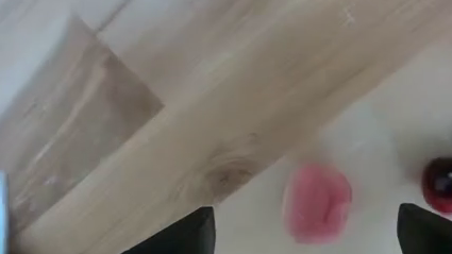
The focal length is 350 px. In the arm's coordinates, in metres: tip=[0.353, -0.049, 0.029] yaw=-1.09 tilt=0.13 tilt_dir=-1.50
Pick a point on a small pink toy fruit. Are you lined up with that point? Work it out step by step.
Small pink toy fruit: pixel (317, 202)
Where the gripper would land: (286, 169)
Error right in the picture ≈ 0.010 m
Error up in the picture ≈ -0.009 m
Picture right, in the arm's axes = (cos(yaw), sin(yaw)) = (cos(-1.09), sin(-1.09)) = (0.462, -0.887)
Picture up, in the arm's axes = (-sin(yaw), cos(yaw)) = (0.887, 0.462)
Move = error right × picture right + error up × picture up = 0.010 × (0.462, -0.887) + (-0.009) × (0.887, 0.462) = (-0.003, -0.013) m
Target = tip + move = (0.353, -0.049) + (-0.003, -0.013) = (0.350, -0.062) m
Distance to move = √((-0.003)² + (-0.013)²) = 0.013 m
Lined up (within 0.02 m)? 0.013 < 0.02, so yes
